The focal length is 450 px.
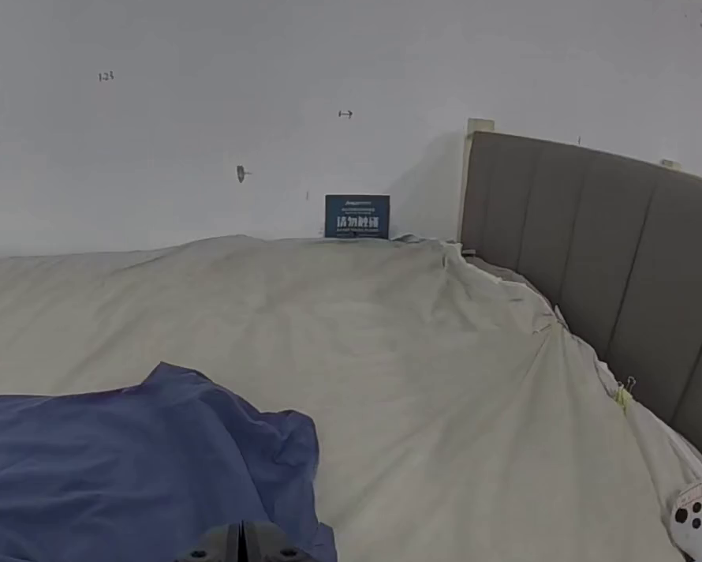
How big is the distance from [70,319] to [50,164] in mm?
608

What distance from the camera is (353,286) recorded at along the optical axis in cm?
82.8

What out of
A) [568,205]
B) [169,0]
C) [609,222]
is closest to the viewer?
[609,222]

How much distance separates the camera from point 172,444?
398 millimetres

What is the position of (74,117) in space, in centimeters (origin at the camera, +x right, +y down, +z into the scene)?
(-68.8, -45.2, 96.6)

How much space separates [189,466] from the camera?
375mm

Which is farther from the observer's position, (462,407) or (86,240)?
(86,240)

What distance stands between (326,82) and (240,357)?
800 millimetres

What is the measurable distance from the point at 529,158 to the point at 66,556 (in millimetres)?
941

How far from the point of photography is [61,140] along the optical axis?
38.46 inches

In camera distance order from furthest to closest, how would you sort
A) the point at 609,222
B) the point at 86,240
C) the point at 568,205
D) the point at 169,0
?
1. the point at 86,240
2. the point at 169,0
3. the point at 568,205
4. the point at 609,222

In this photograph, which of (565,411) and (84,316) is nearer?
(565,411)

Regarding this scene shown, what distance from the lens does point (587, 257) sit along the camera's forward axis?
663 mm

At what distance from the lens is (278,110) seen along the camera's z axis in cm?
108.5

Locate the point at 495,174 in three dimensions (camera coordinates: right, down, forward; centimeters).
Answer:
(32.9, -24.0, 97.4)

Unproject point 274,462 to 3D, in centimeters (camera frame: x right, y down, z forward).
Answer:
(-6.8, 17.1, 39.5)

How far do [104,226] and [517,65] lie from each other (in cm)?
124.0

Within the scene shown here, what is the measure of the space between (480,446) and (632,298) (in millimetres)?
320

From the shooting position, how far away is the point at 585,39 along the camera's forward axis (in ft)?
3.822

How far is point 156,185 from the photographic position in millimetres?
1078

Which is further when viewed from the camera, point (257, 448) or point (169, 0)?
point (169, 0)

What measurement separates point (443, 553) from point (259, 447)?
0.198 metres

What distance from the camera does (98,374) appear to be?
50.9 cm
